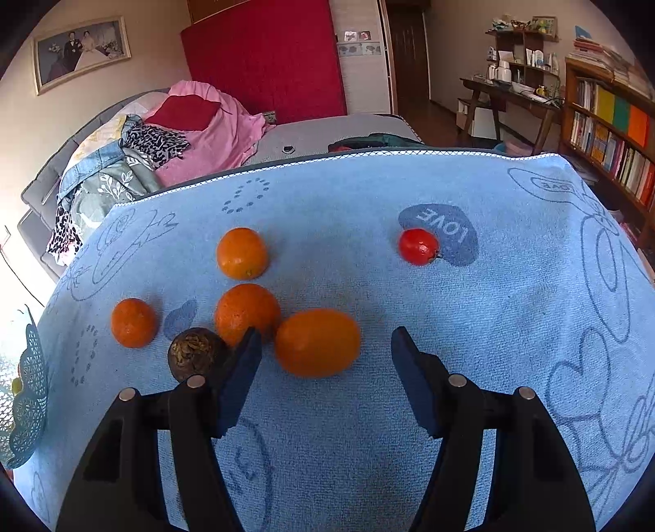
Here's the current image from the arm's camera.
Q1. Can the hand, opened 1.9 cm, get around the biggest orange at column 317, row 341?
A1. nope

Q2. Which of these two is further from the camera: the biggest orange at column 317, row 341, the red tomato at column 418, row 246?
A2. The red tomato is further away.

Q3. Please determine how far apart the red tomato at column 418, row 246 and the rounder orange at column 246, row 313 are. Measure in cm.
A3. Straight line: 11.0 cm.

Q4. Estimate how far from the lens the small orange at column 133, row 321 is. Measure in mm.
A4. Estimated at 137 mm.

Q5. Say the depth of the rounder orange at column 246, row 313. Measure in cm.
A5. Its depth is about 12.2 cm.

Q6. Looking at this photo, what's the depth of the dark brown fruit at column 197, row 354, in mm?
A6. Roughly 123 mm.

